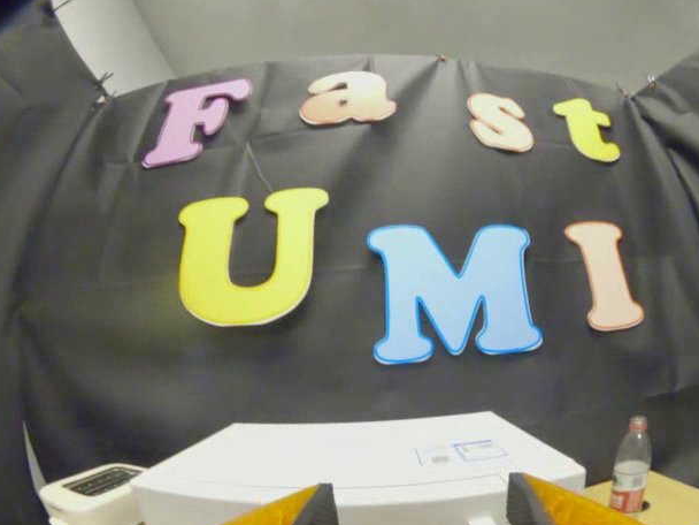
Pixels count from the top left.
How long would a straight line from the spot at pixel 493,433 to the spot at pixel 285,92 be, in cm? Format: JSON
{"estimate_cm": 110.2}
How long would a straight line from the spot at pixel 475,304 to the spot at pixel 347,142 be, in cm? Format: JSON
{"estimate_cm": 55.5}
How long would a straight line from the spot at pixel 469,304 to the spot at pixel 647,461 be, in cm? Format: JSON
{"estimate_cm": 50.5}
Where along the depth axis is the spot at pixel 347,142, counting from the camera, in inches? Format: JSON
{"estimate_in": 35.7}
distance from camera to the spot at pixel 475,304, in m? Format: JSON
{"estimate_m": 0.738}
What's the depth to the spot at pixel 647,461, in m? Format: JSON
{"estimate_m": 0.358}
